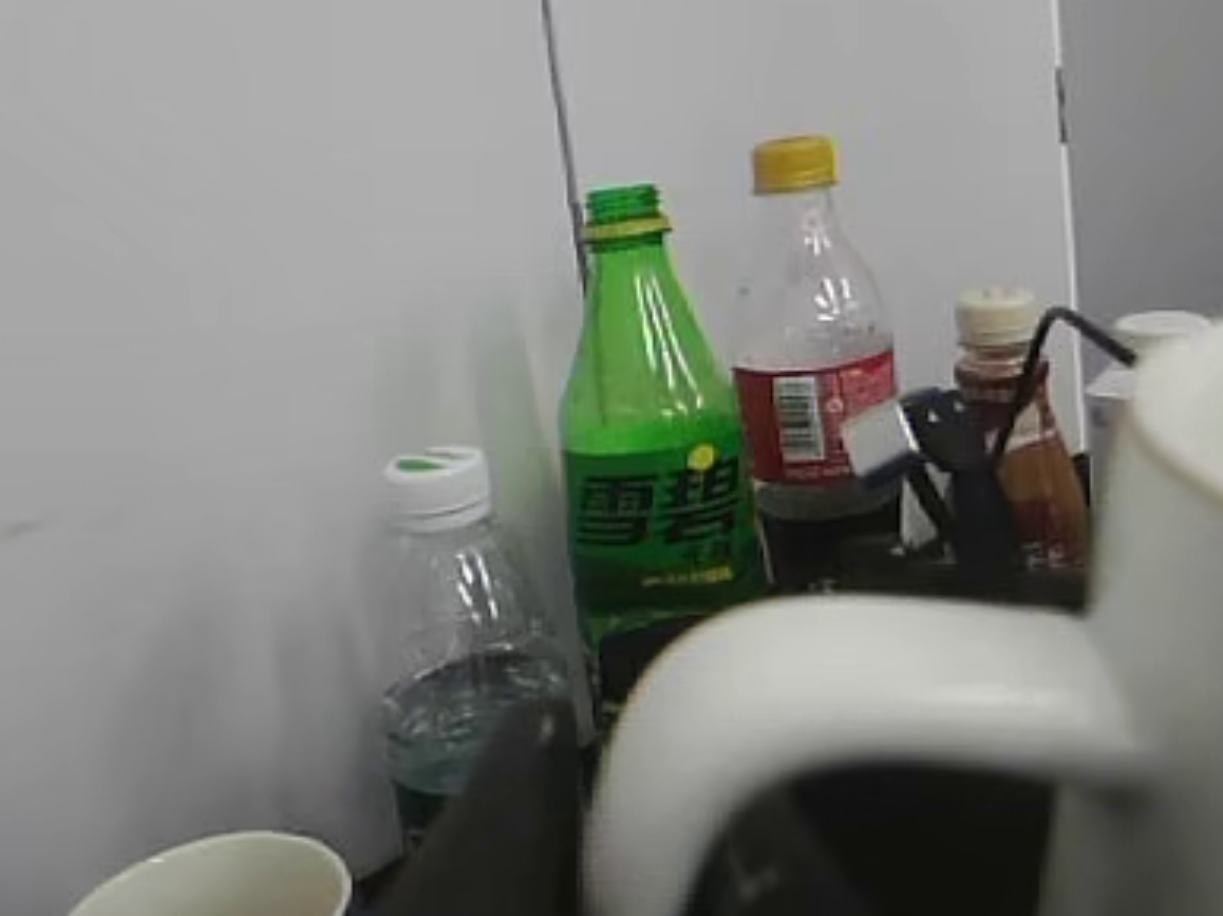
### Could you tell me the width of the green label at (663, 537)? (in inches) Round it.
~2 in.

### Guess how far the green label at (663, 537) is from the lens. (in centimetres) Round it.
~50 cm.

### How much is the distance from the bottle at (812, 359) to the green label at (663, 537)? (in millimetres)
~107 mm.

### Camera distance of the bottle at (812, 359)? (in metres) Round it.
~0.57 m.

